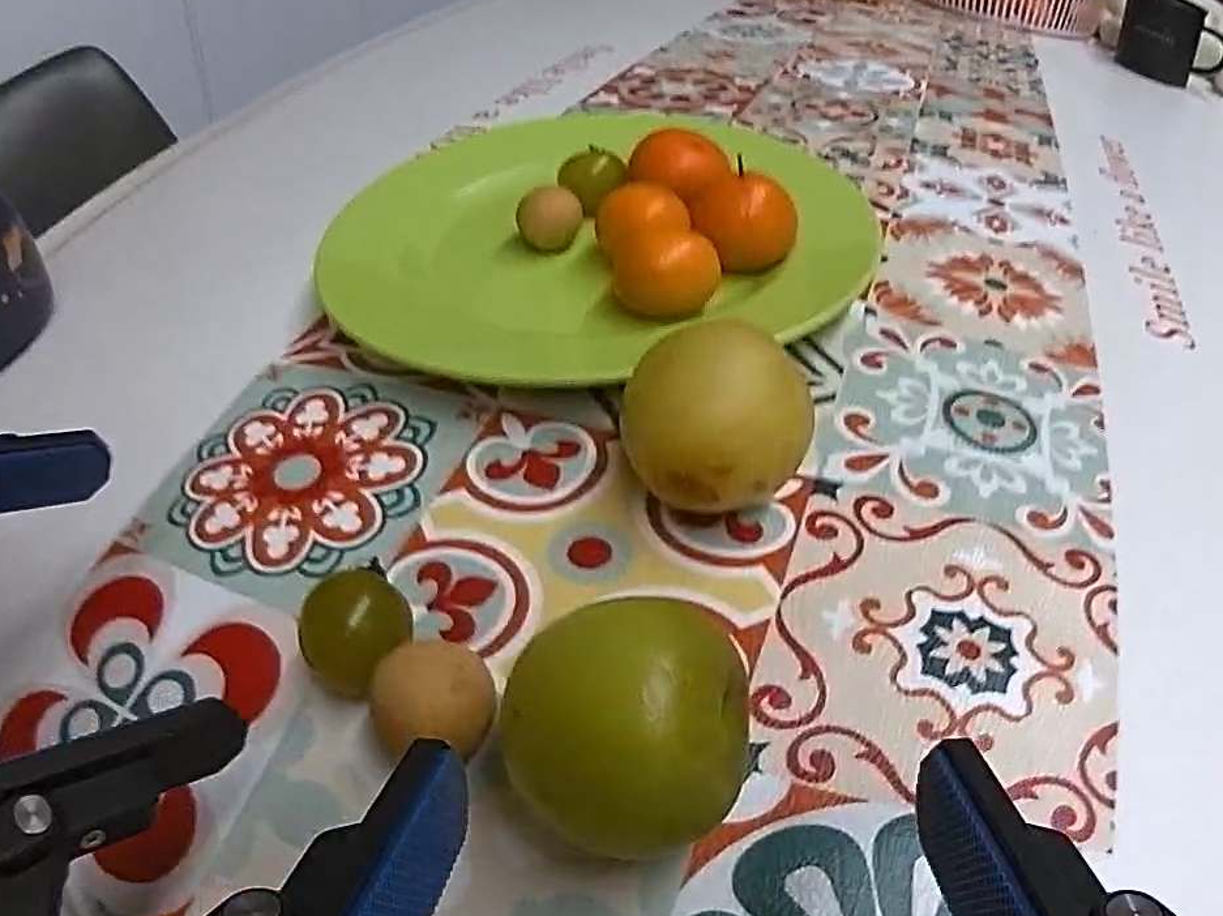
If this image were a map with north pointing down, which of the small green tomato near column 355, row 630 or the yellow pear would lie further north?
The small green tomato.
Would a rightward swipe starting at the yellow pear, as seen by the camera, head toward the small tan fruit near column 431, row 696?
No.
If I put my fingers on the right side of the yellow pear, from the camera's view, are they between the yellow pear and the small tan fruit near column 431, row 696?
No.
